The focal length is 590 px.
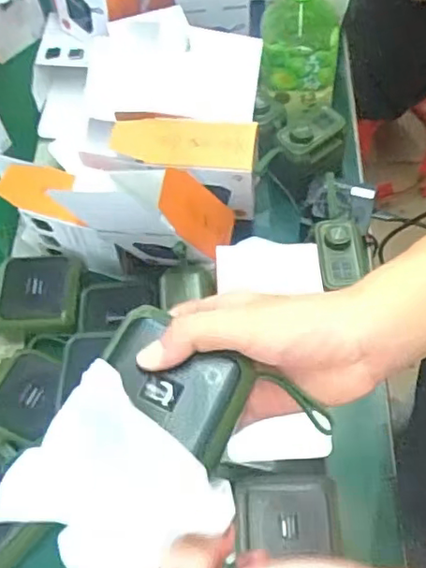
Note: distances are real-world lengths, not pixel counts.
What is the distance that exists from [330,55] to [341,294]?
420mm

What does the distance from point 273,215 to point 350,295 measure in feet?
1.25

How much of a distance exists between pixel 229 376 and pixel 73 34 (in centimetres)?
62.6

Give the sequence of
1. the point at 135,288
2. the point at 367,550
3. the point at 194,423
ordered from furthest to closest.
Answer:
1. the point at 135,288
2. the point at 367,550
3. the point at 194,423

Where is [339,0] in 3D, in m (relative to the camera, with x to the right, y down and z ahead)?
(0.146, -0.328, 0.660)

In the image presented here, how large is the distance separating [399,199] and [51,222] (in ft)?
3.79

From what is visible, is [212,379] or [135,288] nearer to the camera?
[212,379]

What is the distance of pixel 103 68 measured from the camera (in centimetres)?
79.7

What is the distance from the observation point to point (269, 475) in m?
0.55

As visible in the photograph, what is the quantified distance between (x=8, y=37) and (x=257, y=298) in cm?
72.9

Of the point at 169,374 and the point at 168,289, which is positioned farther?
the point at 168,289

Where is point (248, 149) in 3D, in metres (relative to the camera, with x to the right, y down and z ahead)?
(0.036, -0.138, 0.592)

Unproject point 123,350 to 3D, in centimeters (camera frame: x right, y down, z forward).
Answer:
(-5.2, 3.9, 34.9)

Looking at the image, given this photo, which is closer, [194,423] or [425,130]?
[194,423]

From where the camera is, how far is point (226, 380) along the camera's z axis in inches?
13.40

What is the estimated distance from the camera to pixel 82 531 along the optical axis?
1.192 feet

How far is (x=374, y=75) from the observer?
1181mm

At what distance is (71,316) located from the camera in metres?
0.63

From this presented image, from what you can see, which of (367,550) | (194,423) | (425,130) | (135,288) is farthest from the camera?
(425,130)

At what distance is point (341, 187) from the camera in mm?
677

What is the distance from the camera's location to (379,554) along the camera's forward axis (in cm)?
56.1

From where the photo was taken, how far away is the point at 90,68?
79.9cm

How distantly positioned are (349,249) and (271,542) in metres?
0.28
